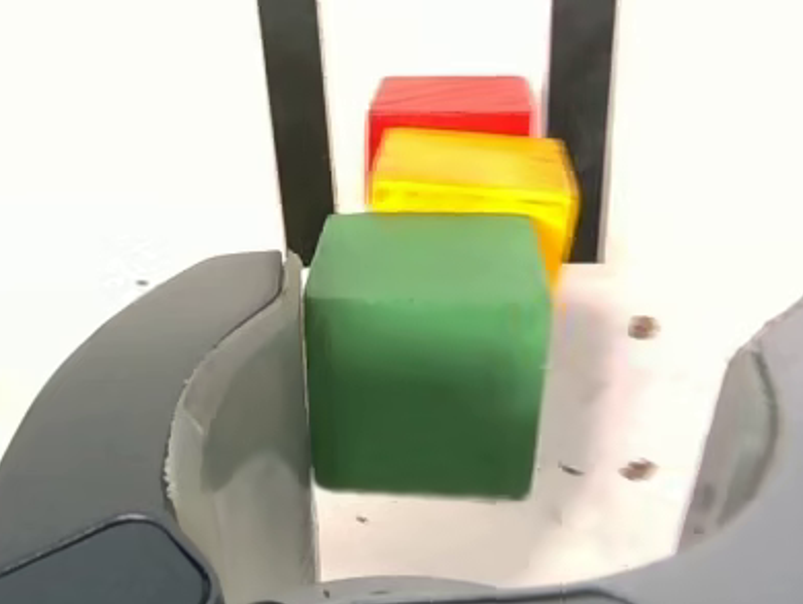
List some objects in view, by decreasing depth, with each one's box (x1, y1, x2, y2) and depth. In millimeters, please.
1. red block: [364, 76, 535, 196]; 189 mm
2. yellow block: [371, 128, 579, 284]; 162 mm

